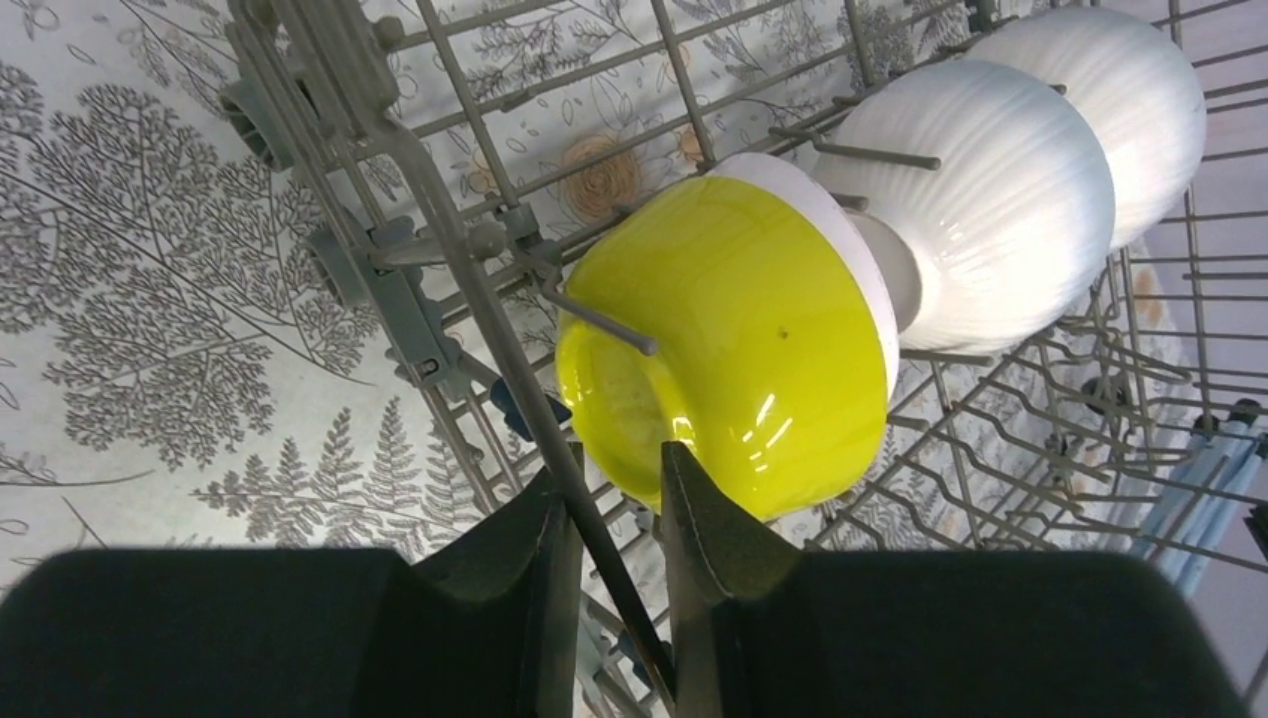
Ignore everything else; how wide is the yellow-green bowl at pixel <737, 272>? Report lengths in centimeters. 9
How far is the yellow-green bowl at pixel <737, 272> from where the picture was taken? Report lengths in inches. 6
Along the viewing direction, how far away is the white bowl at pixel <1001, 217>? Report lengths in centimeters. 21
